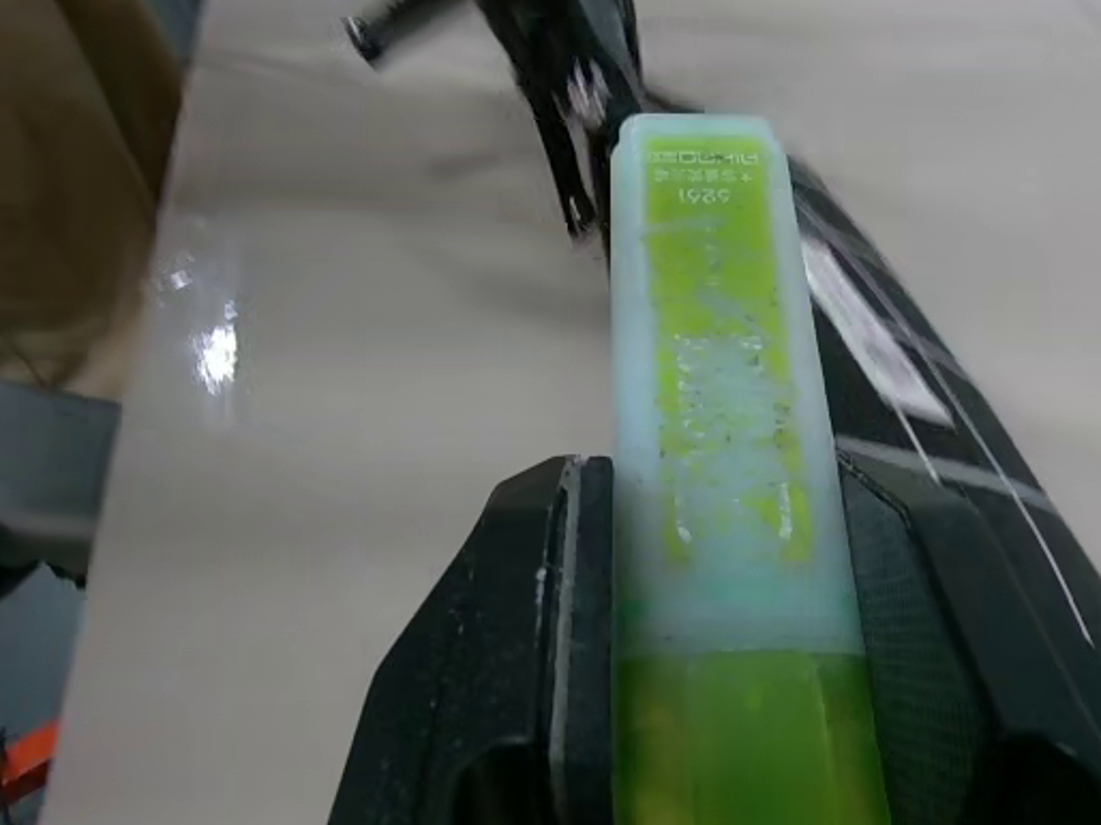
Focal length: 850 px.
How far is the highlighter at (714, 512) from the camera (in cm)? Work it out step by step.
Real size ~ 2.4 cm
Endpoints: (615, 516), (842, 508)
Size in pixels = sqrt((842 - 615)**2 + (516 - 508)**2) = 227 px
Depth = focal length * real size / size in pixels = 850 * 2.4 / 227 = 9.0 cm
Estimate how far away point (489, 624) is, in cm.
6.7
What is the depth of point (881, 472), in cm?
8.8
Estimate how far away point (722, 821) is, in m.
0.072
